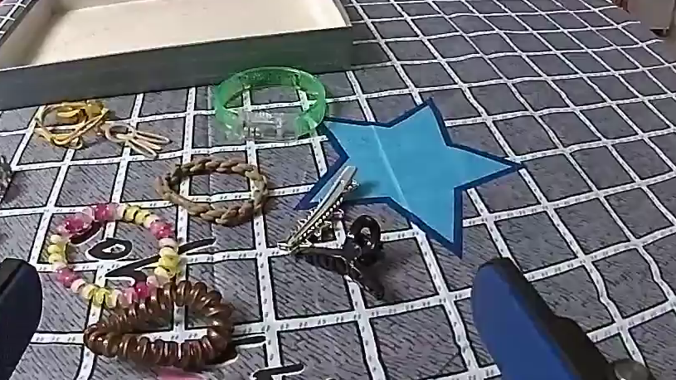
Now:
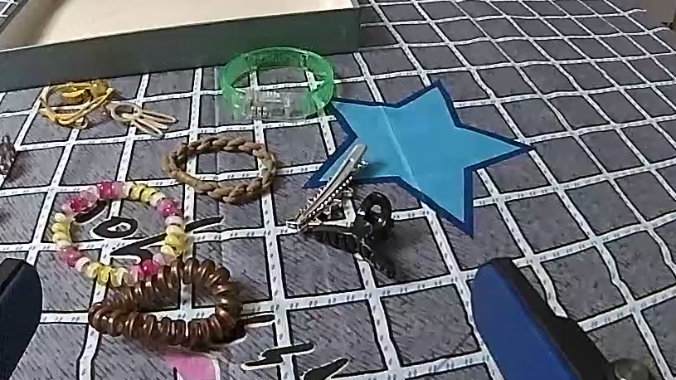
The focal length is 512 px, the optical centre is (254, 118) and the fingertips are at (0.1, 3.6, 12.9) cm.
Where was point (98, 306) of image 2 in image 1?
[93, 328]
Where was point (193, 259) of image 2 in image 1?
[186, 281]
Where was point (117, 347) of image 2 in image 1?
[112, 367]
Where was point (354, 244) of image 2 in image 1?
[343, 266]
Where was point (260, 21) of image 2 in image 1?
[254, 41]
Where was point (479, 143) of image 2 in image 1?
[470, 163]
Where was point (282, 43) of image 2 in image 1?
[275, 62]
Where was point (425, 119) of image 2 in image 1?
[416, 139]
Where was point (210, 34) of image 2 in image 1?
[203, 53]
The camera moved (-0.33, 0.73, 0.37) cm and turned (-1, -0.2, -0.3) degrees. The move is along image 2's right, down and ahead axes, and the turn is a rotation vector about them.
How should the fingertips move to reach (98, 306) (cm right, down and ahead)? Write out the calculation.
Match in image 1: (93, 328)
Lens distortion: too large to triangulate
Estimated depth ~ 19.2 cm
Right of the camera ~ -6.4 cm
Down from the camera ~ 7.7 cm
Offset = (right, down, depth) - fingertips = (-6.4, 7.7, 19.2) - (0.1, 3.6, 12.9) = (-6.5, 4.1, 6.3) cm
Would closing now pinch that exact spot? no
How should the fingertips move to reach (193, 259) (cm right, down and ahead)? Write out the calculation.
Match in image 1: (186, 281)
Lens distortion: too large to triangulate
Estimated depth ~ 21.0 cm
Right of the camera ~ -2.6 cm
Down from the camera ~ 6.0 cm
Offset = (right, down, depth) - fingertips = (-2.6, 6.0, 21.0) - (0.1, 3.6, 12.9) = (-2.7, 2.4, 8.1) cm
Would closing now pinch that exact spot? no
